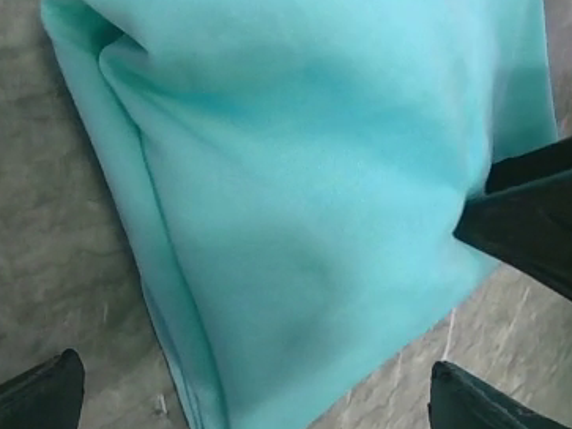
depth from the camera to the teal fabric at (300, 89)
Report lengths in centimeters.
Approximately 16.5 cm

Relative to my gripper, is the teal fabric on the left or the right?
Right

